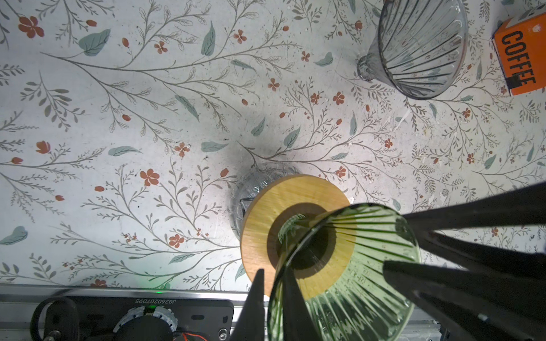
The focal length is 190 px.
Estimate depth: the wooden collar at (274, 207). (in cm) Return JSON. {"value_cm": 14.6}
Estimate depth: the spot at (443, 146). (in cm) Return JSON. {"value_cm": 32.1}
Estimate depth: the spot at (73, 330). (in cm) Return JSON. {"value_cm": 21.4}
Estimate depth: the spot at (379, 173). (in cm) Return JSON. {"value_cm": 29.6}
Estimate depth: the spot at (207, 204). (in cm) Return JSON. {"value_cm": 23.9}
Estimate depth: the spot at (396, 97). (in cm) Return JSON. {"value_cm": 28.7}
